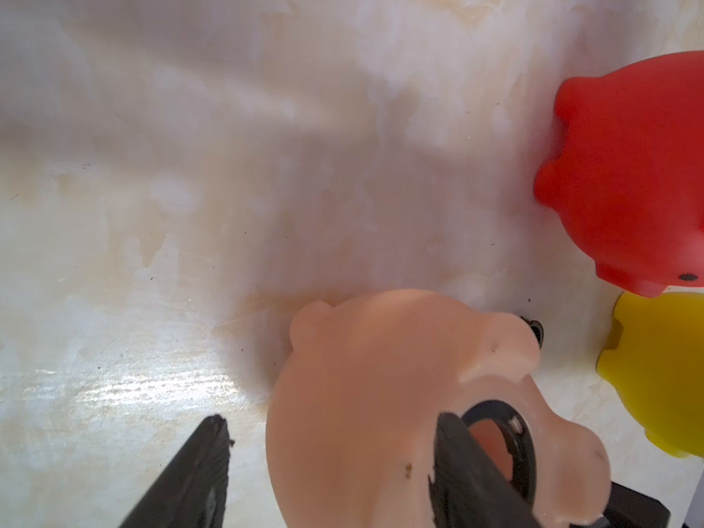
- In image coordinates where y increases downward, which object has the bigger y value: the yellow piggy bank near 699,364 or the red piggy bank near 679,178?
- the yellow piggy bank
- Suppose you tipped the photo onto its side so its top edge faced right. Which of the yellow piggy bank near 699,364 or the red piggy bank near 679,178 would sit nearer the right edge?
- the red piggy bank
